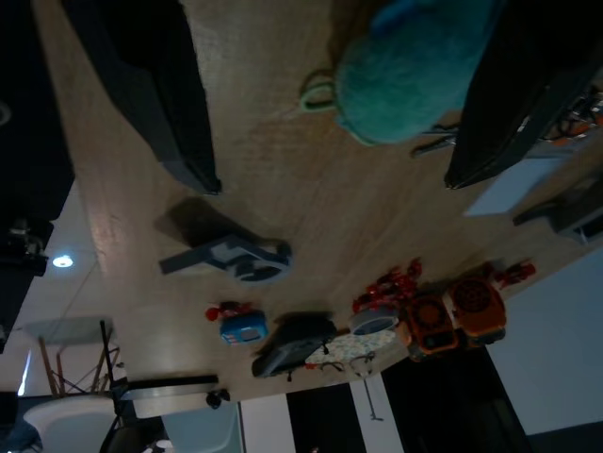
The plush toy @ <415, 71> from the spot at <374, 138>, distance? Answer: 1.6 inches.
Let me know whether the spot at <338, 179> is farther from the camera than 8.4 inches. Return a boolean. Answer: True
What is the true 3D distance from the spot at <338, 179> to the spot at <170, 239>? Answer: 6.0 inches.
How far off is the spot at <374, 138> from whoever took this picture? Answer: 7.6 inches.
